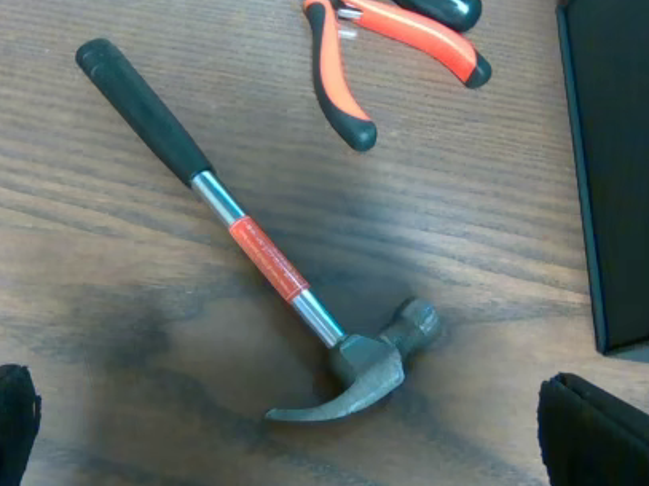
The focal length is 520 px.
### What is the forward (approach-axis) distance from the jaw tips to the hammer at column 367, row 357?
5.8 cm

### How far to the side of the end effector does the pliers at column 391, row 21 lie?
Right: 4.7 cm

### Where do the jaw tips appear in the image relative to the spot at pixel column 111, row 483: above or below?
Above

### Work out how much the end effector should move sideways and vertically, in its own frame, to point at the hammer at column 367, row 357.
Right: 2.5 cm, down: 4.1 cm

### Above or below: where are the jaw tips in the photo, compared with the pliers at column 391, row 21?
Below

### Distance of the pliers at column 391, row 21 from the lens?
24.0 cm

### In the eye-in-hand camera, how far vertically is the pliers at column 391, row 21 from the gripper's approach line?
Up: 4.8 cm

